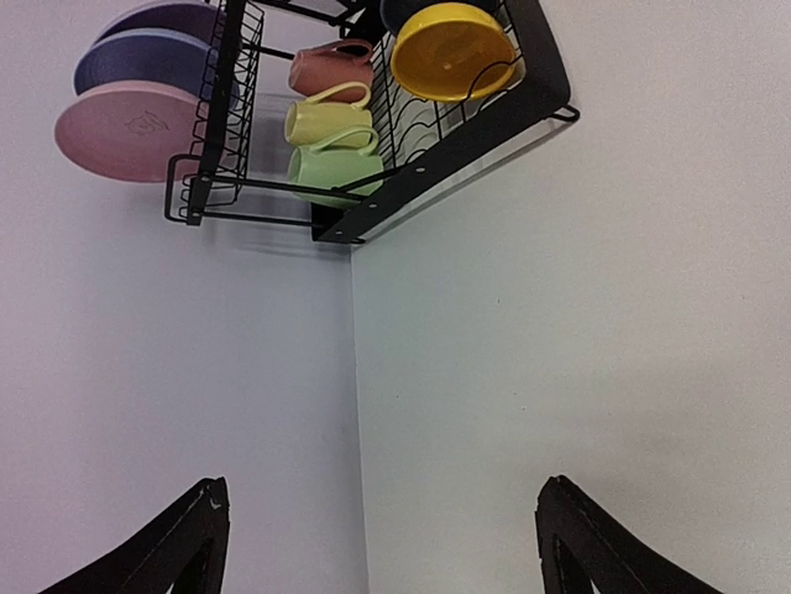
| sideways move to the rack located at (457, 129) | 0.056 metres right |
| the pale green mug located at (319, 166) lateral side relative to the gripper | Left |
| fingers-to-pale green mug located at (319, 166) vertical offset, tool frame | 0.015 metres up |
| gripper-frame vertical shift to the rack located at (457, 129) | 0.067 metres up |
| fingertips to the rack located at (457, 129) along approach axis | 0.271 metres |
